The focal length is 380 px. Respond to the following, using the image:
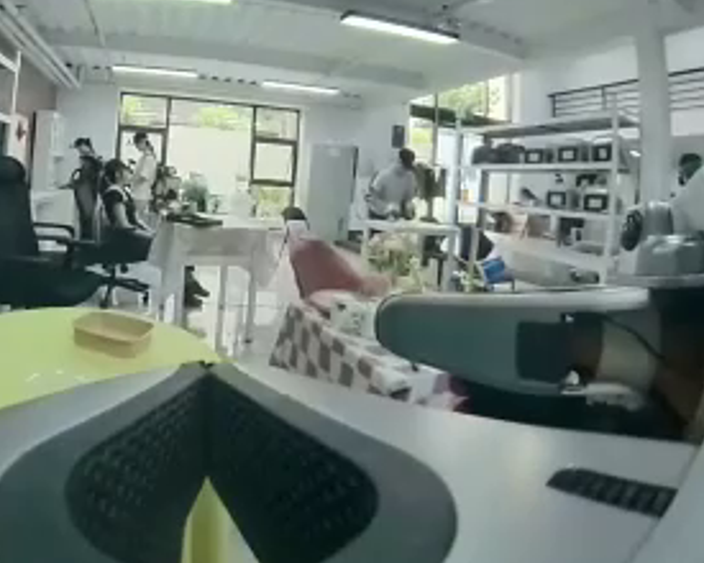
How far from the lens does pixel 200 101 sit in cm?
482.9

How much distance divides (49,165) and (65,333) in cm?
501.8

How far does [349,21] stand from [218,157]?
2992 mm

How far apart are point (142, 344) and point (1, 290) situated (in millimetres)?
1496

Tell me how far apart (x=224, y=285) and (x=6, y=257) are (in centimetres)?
179.5

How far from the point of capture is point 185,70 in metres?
4.459

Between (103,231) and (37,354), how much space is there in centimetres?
240.4

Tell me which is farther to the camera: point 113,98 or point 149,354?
point 113,98

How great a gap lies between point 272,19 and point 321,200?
9.593 feet

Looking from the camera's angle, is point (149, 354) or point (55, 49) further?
point (55, 49)

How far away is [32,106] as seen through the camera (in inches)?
141.05

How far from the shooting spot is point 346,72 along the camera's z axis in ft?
16.701

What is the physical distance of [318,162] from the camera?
19.094 ft

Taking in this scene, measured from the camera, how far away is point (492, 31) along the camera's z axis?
396.6cm

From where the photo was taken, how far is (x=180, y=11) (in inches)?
126.01

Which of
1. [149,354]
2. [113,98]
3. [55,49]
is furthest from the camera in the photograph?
[113,98]

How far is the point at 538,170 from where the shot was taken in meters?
4.058

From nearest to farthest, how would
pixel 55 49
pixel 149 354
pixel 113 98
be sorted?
pixel 149 354 < pixel 55 49 < pixel 113 98

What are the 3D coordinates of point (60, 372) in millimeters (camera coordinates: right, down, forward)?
(-515, 202, 593)

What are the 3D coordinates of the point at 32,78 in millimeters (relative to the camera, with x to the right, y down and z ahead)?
(-4069, -2593, 3393)

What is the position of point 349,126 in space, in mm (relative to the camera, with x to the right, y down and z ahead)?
(57, -2330, 5768)

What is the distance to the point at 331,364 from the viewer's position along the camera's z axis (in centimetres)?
123.5
